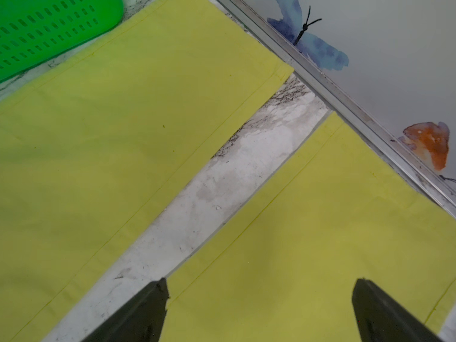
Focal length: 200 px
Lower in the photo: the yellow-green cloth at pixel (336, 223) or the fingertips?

The fingertips.

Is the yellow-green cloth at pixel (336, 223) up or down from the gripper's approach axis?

down

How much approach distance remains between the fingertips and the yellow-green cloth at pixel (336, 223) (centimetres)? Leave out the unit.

9.0

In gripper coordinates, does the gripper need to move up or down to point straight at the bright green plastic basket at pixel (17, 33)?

up

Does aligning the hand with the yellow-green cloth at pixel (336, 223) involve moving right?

Yep.

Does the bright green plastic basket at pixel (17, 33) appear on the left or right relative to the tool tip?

left

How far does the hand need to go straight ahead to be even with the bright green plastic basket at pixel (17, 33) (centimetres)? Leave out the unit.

15.4

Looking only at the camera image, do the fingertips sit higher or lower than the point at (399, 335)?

Higher.

